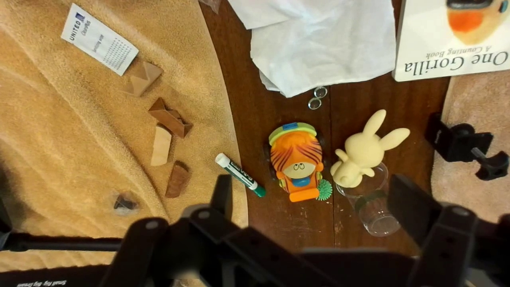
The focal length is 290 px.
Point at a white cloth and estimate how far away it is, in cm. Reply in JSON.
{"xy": [323, 48], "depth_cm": 37.9}
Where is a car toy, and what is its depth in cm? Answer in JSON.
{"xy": [296, 155], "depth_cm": 42.1}
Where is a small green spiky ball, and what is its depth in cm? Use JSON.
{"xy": [325, 189], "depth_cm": 50.2}
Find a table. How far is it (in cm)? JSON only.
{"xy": [278, 227], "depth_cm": 59.7}
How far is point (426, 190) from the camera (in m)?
0.555
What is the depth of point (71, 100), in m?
0.377
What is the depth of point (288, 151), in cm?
42.2
